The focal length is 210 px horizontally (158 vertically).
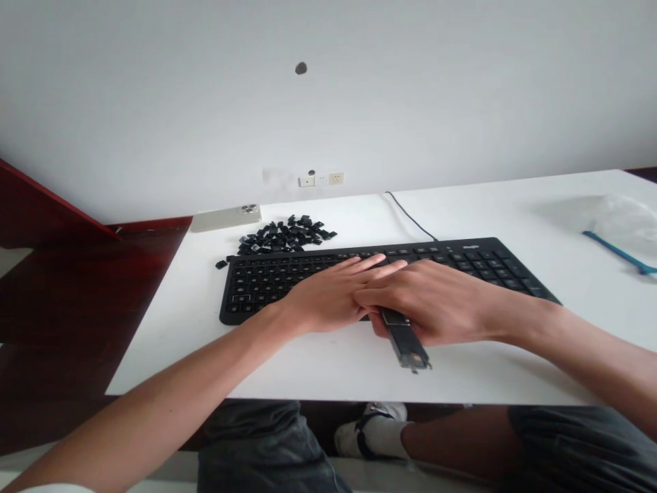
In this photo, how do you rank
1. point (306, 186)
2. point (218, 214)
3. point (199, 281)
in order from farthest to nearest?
point (306, 186)
point (218, 214)
point (199, 281)

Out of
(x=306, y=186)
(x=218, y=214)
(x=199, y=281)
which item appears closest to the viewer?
(x=199, y=281)

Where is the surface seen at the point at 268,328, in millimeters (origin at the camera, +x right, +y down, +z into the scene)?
(-67, 120, 227)

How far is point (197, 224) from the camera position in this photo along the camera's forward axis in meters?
0.43

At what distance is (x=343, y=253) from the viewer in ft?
1.17

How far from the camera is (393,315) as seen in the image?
0.730 ft

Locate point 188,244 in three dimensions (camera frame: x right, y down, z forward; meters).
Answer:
(-0.294, -0.007, 0.395)

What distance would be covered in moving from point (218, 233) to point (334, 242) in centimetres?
24.6

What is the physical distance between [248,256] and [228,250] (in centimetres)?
6.5

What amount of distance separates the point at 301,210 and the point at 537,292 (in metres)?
0.39

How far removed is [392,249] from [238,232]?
290 millimetres

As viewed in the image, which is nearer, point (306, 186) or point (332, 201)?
point (332, 201)

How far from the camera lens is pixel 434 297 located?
0.21m

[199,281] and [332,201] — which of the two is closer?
[199,281]

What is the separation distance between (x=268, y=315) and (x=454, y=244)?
1.027ft

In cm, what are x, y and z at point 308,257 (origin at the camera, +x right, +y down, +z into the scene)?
(-3.5, 2.5, 35.2)

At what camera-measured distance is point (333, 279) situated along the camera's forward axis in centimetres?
28.7

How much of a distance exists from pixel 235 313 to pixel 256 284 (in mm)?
61

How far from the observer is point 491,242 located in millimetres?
382

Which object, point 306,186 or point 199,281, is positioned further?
point 306,186

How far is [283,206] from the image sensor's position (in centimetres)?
47.8

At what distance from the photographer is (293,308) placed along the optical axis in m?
0.24

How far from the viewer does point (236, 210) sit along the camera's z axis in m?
0.47
